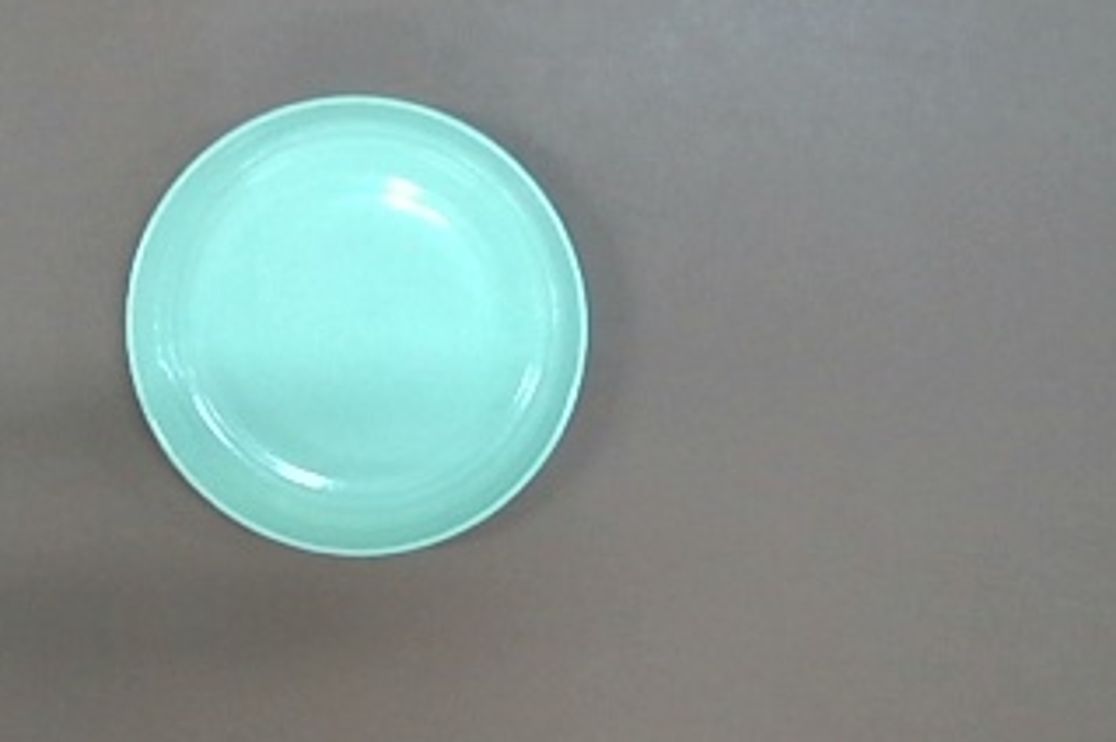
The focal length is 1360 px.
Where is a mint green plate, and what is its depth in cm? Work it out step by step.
Location: (355, 306)
Edge pixels: (127, 327), (585, 327)
Apparent span = 585 - 127 = 458 px
Real span: about 19.8 cm
Distance from the camera = focal length * real span / apparent span = 1360 * 19.8 / 458 = 58.8 cm
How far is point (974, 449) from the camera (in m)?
0.606
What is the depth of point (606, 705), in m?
0.629
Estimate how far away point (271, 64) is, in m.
0.592
